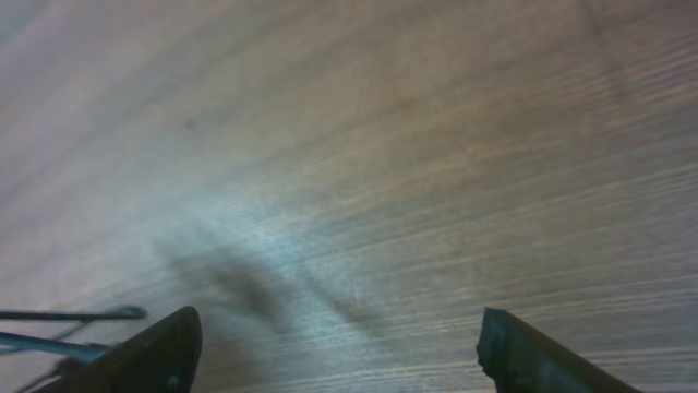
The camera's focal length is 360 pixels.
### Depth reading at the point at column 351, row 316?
Approx. 19.3 centimetres.

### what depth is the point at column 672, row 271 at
Approx. 14.3 centimetres.

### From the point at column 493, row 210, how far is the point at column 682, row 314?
Approx. 8.0 centimetres.

